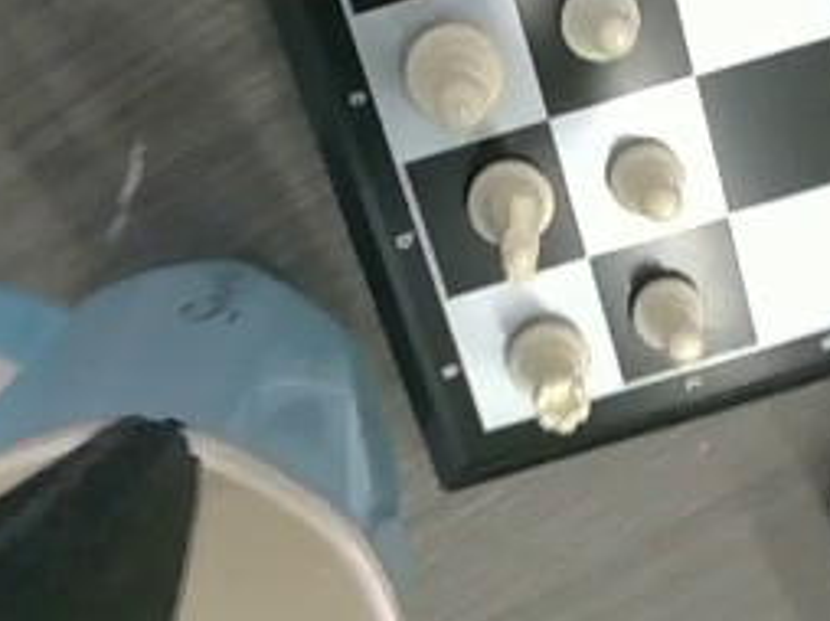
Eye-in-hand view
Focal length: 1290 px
> If you read the photo like a line of English text, does the off-white chessman at (x=550, y=354) come before or after the middle?
after
> If a gradient fades the image to black at its top edge, which of the off-white pawn at (x=455, y=67) or the off-white chessman at (x=550, y=354) would be dimmed more?
the off-white pawn
